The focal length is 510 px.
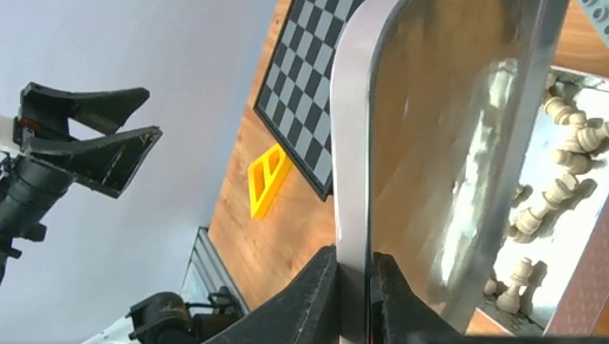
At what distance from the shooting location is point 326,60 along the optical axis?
657 millimetres

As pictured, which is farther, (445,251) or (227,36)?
(227,36)

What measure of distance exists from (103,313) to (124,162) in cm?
59.3

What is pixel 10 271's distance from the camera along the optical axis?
0.951 m

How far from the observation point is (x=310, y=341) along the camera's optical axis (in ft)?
0.273

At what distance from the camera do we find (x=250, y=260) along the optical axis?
0.814 m

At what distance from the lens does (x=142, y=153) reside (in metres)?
0.576

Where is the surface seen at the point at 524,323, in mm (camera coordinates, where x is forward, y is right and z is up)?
(346, 160, -110)

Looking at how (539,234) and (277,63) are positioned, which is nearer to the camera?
(539,234)

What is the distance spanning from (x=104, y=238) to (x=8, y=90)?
29.6cm

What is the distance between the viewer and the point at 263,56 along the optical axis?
0.940m

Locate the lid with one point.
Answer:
(449, 95)

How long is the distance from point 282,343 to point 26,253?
1001 mm

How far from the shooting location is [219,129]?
1.006 metres

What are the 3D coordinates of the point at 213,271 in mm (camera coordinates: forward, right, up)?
(943, -161, -181)

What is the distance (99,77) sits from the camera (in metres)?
0.901

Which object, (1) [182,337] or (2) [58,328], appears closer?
(1) [182,337]
